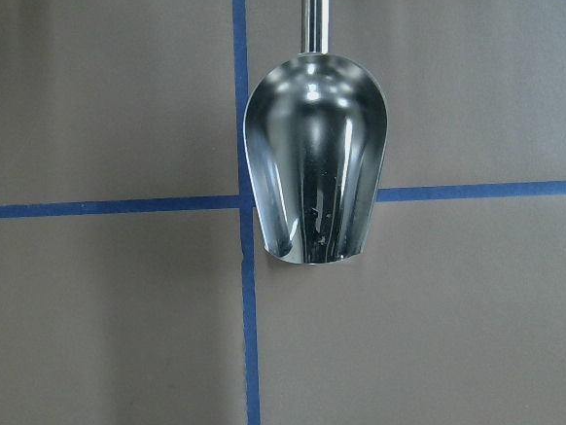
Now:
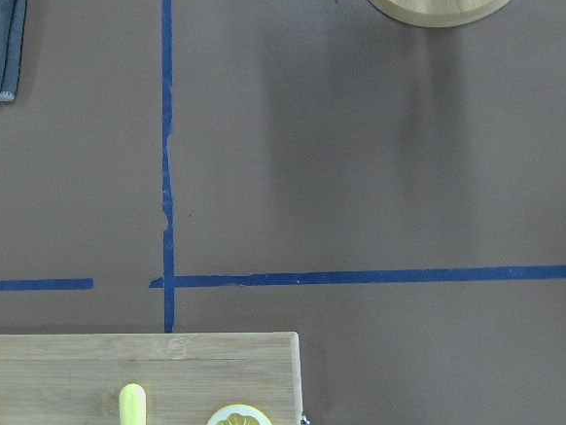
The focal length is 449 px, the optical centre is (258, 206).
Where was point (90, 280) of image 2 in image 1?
out of view
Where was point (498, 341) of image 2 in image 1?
[69, 275]
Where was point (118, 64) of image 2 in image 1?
out of view
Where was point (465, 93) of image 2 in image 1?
[50, 27]
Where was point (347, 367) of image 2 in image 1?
out of view
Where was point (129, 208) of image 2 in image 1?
out of view
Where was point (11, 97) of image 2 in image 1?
out of view
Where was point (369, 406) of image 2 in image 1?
out of view
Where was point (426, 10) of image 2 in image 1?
out of view
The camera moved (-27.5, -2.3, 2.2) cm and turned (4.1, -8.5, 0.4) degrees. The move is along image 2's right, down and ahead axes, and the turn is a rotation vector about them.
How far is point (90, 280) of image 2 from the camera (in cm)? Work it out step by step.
Match in image 1: out of view, so can't triangulate
Depth ≈ 40.8 cm
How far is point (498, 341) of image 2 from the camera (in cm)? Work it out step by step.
Match in image 1: (69, 275)
Lens distortion: small
Corrected for the turn = (69, 275) rotated by (-4.1, 8.5, -0.4) degrees = (142, 305)
Disparity in x = 142 - 498 = -356 px
Pixels from centre = 142 - 258 = -116 px
Depth = (focal length × move right - pixels from centre × move ahead) / disparity = (449 × (-27.5) - (-116) × 2.2) / (-356) = (-12347.5 - (-255.2)) / (-356) = -12092.3 / (-356) = 34.0 cm
